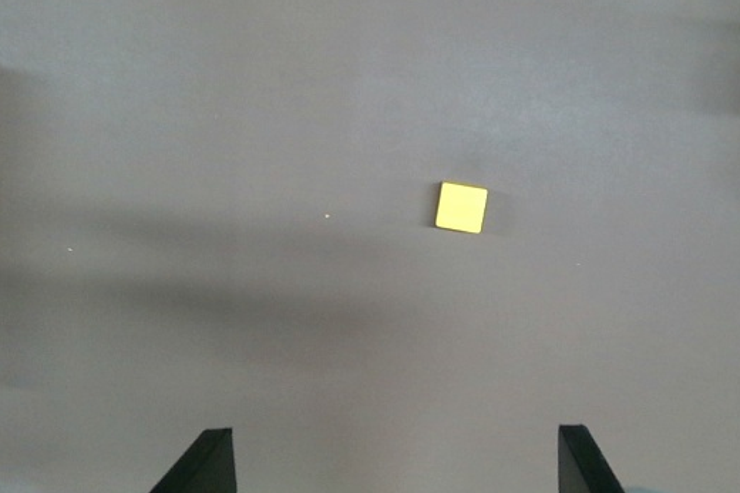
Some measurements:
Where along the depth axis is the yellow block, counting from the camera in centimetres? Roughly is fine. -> 60
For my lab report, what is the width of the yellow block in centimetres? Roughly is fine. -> 5
